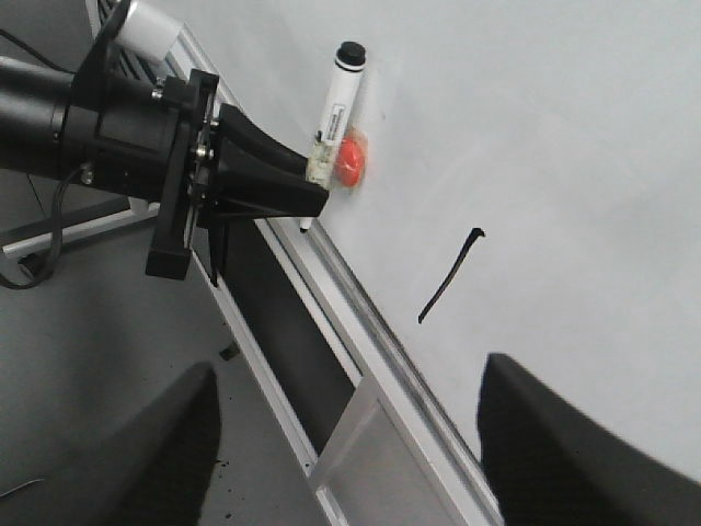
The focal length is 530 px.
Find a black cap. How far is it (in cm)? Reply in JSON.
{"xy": [352, 54], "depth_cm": 25.3}
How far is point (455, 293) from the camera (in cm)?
27.6
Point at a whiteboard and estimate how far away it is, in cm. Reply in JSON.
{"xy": [529, 121], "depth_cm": 20.0}
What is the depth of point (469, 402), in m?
0.301
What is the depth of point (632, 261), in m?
0.183
